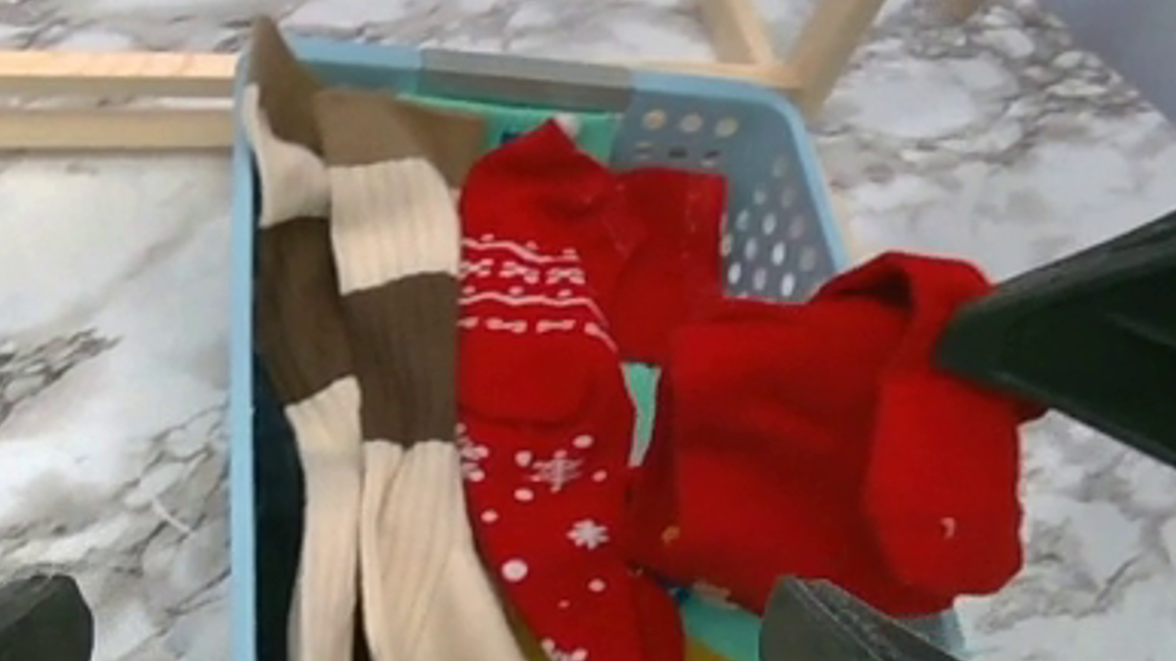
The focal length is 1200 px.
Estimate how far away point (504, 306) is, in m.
0.41
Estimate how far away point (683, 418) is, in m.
0.29
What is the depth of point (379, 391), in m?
0.39
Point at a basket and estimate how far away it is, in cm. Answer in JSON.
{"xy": [732, 129], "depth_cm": 45.8}
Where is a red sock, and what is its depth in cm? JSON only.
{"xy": [543, 397], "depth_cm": 38.7}
